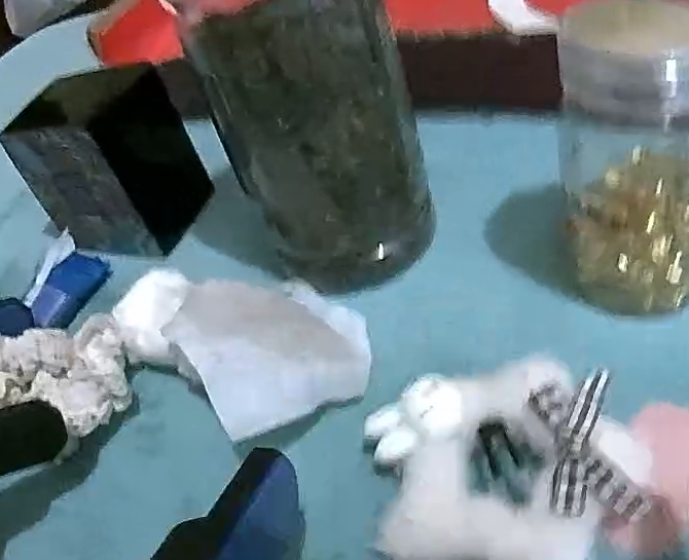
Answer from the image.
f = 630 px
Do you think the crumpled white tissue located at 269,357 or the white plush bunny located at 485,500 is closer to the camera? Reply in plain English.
It's the white plush bunny.
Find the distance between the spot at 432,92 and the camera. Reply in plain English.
Maybe 0.251 metres.
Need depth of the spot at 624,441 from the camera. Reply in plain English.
It's roughly 0.129 metres from the lens.
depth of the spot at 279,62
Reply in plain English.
The camera is 0.148 metres from the spot at 279,62.
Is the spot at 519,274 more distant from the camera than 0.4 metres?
No
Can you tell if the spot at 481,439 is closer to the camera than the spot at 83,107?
Yes
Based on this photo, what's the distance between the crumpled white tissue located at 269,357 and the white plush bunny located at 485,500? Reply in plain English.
I get 0.066 metres.
